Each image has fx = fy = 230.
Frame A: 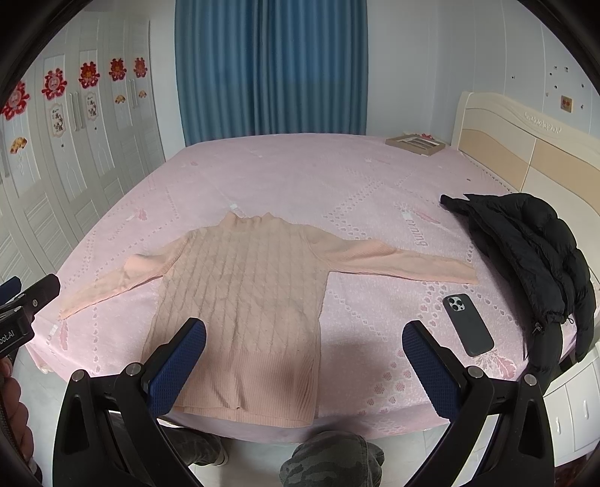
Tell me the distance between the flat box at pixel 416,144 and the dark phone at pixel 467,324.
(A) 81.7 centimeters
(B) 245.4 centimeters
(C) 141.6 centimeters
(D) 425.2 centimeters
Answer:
C
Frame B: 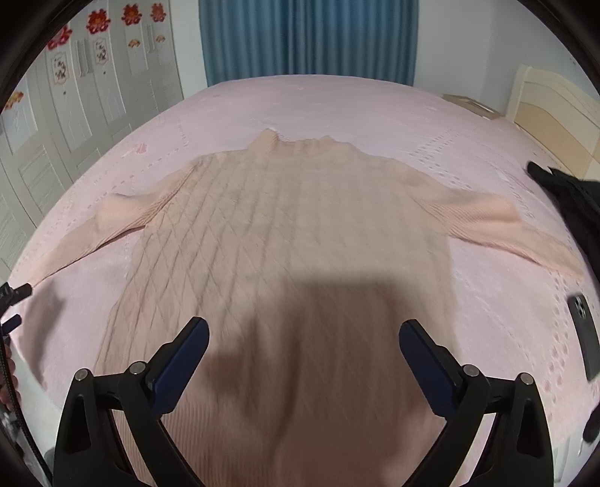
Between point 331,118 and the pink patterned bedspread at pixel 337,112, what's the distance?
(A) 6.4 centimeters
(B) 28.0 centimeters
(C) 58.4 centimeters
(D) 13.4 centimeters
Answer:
A
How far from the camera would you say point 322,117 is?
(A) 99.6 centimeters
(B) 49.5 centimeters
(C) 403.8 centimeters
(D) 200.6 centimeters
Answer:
B
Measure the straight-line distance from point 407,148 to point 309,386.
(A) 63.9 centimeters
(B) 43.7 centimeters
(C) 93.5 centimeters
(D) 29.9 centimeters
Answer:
B
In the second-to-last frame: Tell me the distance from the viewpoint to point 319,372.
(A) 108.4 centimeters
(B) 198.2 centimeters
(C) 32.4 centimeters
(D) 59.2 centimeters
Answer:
C
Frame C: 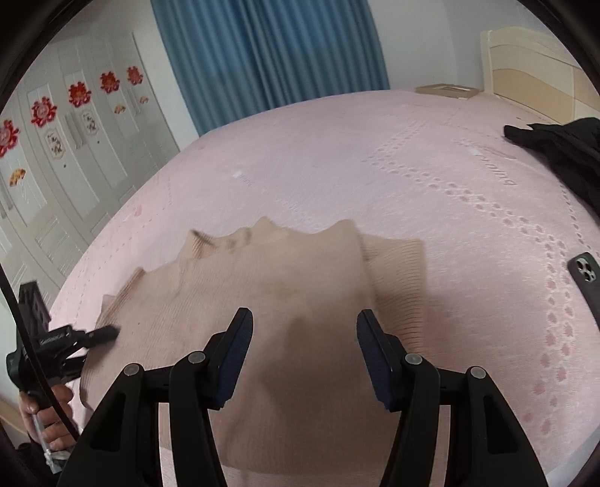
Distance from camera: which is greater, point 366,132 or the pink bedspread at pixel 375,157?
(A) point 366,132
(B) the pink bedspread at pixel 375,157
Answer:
A
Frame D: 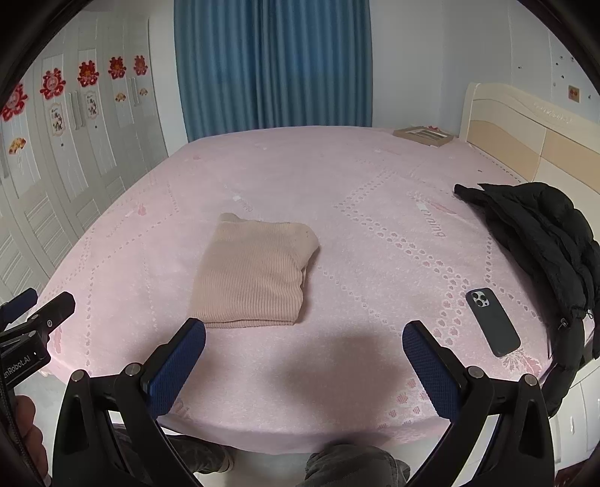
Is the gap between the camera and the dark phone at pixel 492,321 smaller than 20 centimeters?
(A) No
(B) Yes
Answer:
A
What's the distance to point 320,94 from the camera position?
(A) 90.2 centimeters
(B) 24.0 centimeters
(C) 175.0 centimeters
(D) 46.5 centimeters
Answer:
C
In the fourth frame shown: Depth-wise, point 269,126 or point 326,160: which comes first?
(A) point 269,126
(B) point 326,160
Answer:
B
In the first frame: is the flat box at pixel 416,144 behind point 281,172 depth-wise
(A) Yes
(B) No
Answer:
A
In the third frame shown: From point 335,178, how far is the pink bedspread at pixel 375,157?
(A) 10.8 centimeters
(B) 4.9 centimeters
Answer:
A
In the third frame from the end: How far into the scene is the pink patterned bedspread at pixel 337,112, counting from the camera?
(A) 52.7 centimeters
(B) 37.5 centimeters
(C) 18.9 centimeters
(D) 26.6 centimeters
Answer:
A
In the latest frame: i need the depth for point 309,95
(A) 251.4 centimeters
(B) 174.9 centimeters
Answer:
B
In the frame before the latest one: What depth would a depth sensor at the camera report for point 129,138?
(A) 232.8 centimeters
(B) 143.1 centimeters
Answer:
B
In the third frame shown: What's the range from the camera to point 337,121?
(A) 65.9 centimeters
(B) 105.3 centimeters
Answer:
A
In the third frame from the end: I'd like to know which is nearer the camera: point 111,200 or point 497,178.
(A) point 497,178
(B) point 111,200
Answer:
B
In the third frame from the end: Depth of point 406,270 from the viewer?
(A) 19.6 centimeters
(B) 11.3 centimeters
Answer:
A
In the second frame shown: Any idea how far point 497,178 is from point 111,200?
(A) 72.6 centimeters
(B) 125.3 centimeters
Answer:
A
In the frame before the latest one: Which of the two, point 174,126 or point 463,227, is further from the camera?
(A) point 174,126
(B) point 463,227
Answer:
A
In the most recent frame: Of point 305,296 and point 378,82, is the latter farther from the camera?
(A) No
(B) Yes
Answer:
B
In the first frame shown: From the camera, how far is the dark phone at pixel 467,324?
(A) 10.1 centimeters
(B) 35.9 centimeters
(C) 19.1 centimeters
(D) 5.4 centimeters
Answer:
B
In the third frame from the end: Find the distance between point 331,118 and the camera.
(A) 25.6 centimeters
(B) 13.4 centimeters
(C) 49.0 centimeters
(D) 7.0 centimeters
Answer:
C
